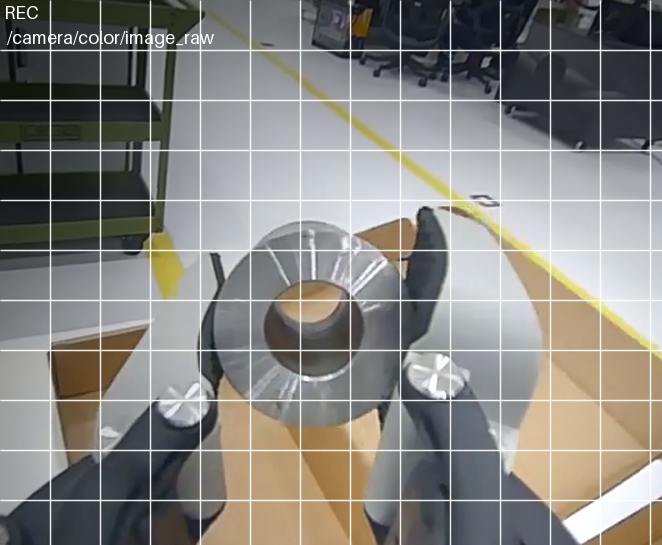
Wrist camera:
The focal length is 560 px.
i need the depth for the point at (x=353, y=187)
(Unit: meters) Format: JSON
{"result_m": 2.24}
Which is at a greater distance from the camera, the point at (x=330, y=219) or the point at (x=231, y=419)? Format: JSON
{"result": "point at (x=330, y=219)"}
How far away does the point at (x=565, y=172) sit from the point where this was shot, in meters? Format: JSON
{"result_m": 2.88}
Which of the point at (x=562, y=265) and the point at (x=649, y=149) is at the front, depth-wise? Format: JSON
{"result": "point at (x=562, y=265)"}
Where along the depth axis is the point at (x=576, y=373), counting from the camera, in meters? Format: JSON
{"result_m": 0.50}
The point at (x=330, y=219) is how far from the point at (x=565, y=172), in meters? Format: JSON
{"result_m": 1.53}
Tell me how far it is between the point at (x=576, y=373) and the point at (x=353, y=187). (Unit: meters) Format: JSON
{"result_m": 1.80}
